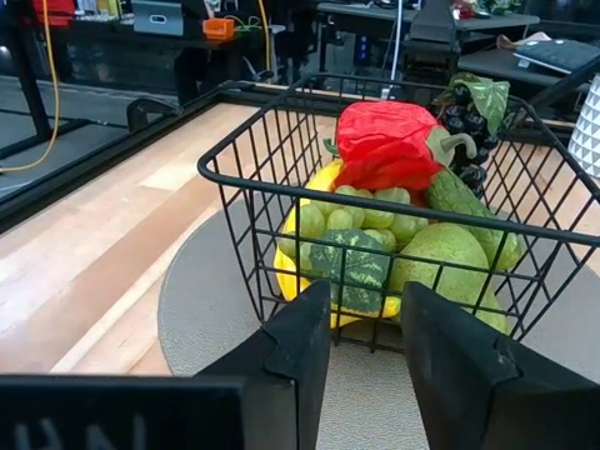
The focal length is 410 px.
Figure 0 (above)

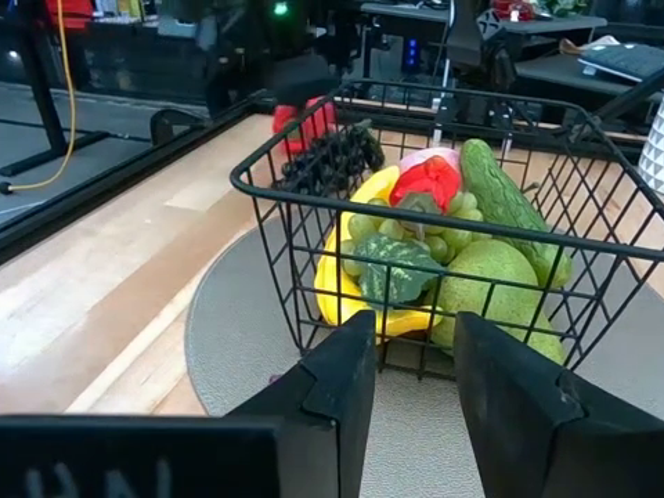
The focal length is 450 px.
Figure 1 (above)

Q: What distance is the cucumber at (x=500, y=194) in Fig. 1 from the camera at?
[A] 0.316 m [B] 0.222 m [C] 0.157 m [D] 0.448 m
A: A
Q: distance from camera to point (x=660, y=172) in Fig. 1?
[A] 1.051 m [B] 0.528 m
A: B
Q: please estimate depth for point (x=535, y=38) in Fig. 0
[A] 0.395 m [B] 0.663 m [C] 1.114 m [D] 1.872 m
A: C
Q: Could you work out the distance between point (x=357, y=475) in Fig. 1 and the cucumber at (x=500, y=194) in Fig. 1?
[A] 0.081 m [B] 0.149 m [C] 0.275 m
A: C
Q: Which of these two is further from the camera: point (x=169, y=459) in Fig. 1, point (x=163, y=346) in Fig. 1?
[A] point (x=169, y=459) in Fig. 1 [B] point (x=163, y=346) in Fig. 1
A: B
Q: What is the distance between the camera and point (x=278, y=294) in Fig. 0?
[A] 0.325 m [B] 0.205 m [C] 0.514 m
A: A
